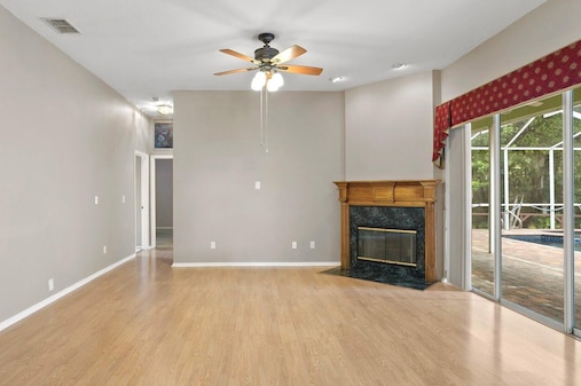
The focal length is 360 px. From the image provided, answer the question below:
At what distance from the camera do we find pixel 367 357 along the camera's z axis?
2.77 meters

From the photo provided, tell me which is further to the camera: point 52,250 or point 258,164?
point 258,164

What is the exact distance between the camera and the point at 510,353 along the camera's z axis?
2.90 metres

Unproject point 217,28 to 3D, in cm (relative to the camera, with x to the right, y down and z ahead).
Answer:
(-78, -174, 383)

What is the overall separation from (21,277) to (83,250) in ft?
4.42

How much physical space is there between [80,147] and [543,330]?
5667 mm

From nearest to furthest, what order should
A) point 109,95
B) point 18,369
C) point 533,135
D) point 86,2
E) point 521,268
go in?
1. point 18,369
2. point 86,2
3. point 533,135
4. point 521,268
5. point 109,95

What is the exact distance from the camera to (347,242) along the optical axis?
19.7 feet

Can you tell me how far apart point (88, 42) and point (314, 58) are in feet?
9.02

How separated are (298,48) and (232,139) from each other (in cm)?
301

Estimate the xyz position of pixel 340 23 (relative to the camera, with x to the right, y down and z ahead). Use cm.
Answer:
(52, -177, 383)

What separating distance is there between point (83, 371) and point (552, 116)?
4.60 meters

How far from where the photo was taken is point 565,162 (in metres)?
3.44

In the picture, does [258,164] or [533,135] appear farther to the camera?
[258,164]

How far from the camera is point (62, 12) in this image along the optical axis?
3425 mm

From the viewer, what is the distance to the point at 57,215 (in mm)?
4233

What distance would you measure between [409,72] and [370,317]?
11.9 feet

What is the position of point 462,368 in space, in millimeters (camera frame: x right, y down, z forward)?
(1215, 1244, 2623)

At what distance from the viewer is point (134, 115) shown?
723 centimetres

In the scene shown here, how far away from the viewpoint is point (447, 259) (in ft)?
17.2

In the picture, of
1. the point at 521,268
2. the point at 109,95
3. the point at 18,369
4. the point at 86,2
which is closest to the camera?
the point at 18,369

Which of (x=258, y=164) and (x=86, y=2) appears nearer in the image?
(x=86, y=2)

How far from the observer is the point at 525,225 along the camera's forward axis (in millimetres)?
4086
